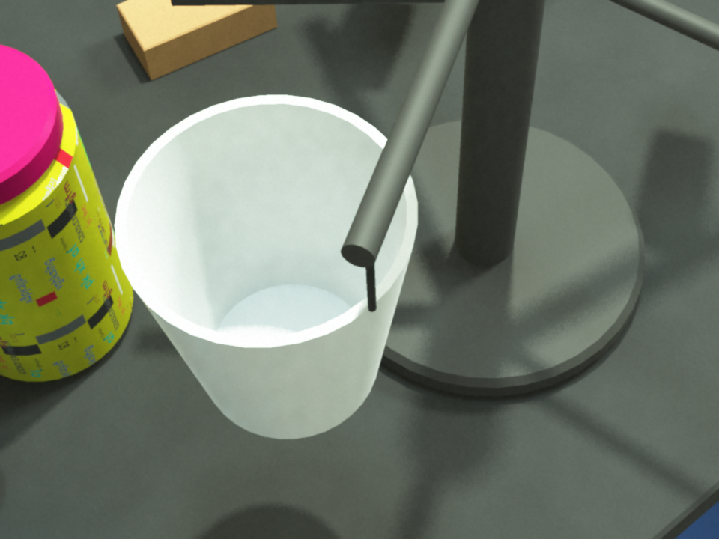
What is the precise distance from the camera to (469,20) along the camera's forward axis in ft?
1.150

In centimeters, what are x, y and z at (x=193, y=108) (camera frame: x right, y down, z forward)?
(-8.1, -7.9, 63.5)

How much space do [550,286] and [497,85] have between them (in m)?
0.126

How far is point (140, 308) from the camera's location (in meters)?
0.576

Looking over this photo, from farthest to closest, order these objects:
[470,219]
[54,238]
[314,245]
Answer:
[470,219] → [54,238] → [314,245]

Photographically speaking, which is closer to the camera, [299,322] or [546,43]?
[299,322]

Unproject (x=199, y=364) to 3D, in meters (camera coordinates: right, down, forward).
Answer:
(-0.046, 0.027, 0.369)

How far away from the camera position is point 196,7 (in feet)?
2.094

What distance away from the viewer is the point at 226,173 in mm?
398

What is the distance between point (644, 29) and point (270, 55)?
0.620 feet

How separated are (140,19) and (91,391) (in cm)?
19.3

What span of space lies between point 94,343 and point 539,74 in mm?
256

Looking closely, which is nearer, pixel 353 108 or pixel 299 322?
pixel 299 322

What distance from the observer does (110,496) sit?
53.0 centimetres

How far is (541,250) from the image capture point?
22.41 inches

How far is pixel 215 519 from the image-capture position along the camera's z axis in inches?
20.61

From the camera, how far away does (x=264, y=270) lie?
0.437 m

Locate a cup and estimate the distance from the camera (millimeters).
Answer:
(266, 257), 432 millimeters
